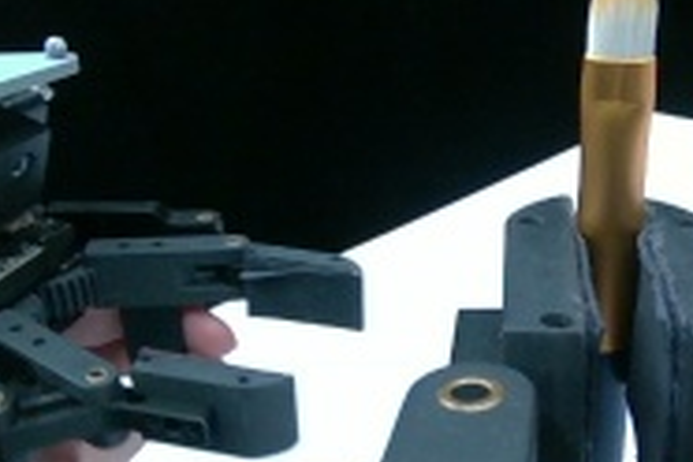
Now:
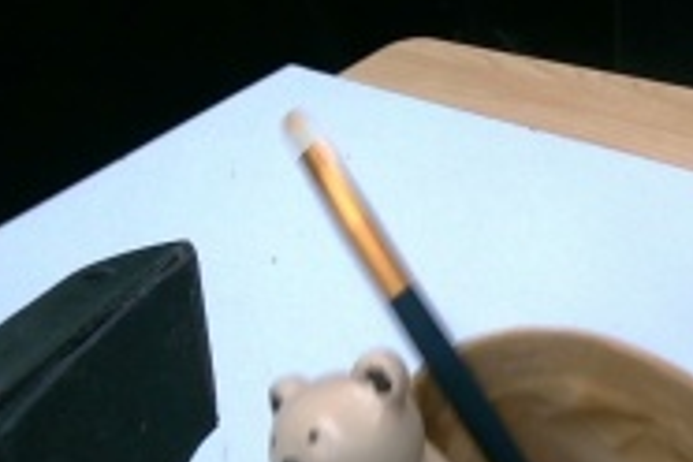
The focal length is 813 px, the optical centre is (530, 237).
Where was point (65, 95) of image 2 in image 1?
[423, 162]
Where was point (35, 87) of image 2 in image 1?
[404, 154]
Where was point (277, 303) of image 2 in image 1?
hidden
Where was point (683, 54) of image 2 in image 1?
out of view
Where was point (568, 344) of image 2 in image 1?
out of view
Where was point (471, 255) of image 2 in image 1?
out of view
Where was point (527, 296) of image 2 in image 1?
out of view
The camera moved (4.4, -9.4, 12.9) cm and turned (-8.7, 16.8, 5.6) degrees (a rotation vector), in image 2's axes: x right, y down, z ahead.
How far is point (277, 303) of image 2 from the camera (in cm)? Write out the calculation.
In image 1: hidden, so can't triangulate
Depth by eye ~ 32.5 cm
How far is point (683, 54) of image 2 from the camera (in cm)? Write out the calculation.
In image 1: out of view, so can't triangulate
Depth by eye ~ 148.1 cm
